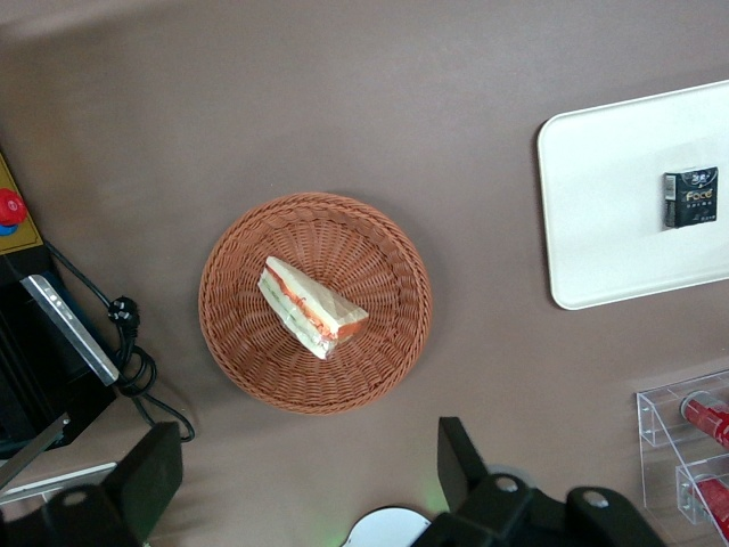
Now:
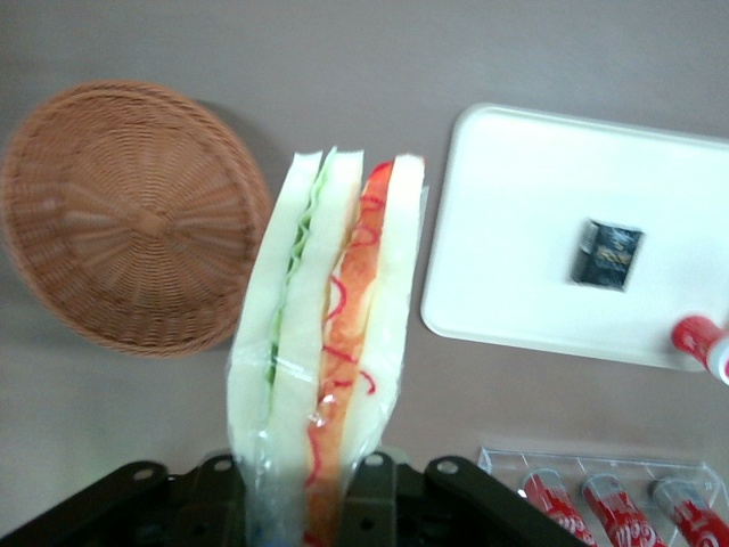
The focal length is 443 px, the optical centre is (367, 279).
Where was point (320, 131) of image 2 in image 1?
[427, 180]
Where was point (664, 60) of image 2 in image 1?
[685, 28]
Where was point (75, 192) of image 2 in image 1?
[248, 297]
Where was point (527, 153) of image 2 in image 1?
[598, 139]
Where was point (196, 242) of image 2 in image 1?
[355, 303]
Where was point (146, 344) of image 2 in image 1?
[343, 400]
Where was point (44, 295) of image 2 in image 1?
[254, 388]
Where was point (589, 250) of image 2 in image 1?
[674, 197]
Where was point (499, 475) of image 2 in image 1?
[658, 412]
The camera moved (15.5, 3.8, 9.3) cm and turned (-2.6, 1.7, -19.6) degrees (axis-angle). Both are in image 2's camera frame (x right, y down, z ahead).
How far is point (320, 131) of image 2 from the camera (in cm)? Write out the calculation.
In image 1: (427, 180)
Lens distortion: small
Corrected for the turn = (427, 180) rotated by (2.6, -1.7, 19.6) degrees = (448, 183)
Disparity in x = 448 − 320 = 128 px
Pixels from centre = 448 − 367 = 81 px
Depth = (focal length × move right − pixels from centre × move ahead) / disparity = (443 × 15.5 − 81 × 9.3) / 128 = (6866.5 − 753.3) / 128 = 6113.2 / 128 = 47.8 cm
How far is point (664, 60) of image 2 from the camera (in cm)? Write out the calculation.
In image 1: (685, 28)
Lens distortion: small
Corrected for the turn = (685, 28) rotated by (2.6, -1.7, 19.6) degrees = (740, 128)
Disparity in x = 740 − 664 = 76 px
Pixels from centre = 740 − 367 = 373 px
Depth = (focal length × move right − pixels from centre × move ahead) / disparity = (443 × 15.5 − 373 × 9.3) / 76 = (6866.5 − 3468.9) / 76 = 3397.6 / 76 = 44.7 cm
